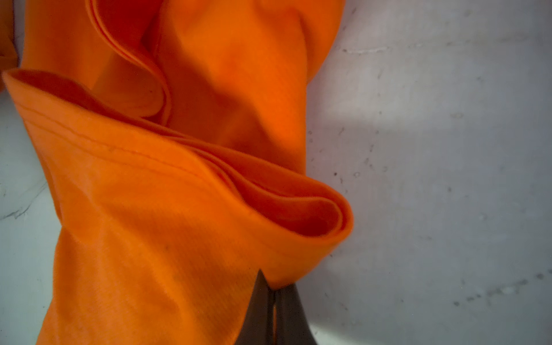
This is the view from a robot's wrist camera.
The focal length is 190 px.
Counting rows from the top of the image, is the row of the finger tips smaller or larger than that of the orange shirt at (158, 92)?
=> The row number is larger for the finger tips.
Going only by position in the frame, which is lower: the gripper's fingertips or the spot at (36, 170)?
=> The gripper's fingertips are lower in the frame.
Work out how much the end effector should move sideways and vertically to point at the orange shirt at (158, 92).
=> About 63 mm left and 75 mm up.
